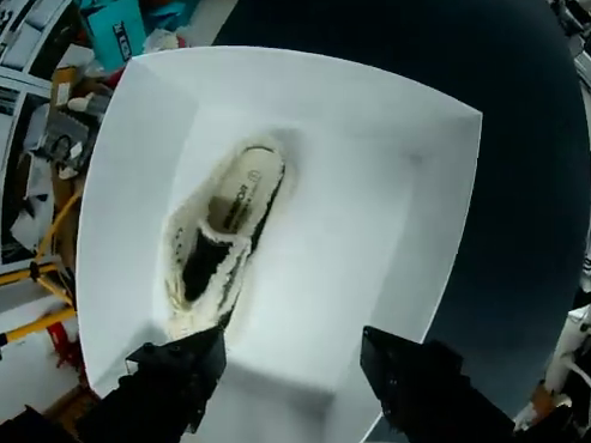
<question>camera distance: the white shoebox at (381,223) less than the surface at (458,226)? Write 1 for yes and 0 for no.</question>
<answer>0</answer>
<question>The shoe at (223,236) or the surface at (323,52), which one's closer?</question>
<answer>shoe at (223,236)</answer>
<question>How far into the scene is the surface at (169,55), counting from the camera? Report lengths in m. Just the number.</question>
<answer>0.162</answer>
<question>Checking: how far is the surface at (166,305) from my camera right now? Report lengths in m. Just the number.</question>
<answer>0.309</answer>
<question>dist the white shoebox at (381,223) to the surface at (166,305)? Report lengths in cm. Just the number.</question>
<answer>30.4</answer>
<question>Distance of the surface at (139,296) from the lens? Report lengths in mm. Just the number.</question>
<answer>281</answer>
